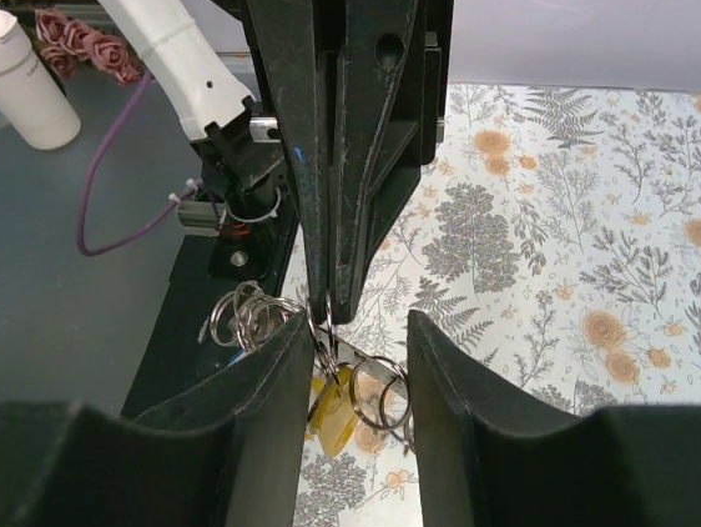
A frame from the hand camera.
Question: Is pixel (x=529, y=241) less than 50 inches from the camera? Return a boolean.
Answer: True

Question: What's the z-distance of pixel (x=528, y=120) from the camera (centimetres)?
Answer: ~65.3 centimetres

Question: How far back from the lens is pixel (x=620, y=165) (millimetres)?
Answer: ~597 millimetres

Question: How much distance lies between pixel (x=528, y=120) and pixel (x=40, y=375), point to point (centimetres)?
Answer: ~65.4 centimetres

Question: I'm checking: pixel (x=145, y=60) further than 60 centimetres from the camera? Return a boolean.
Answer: False

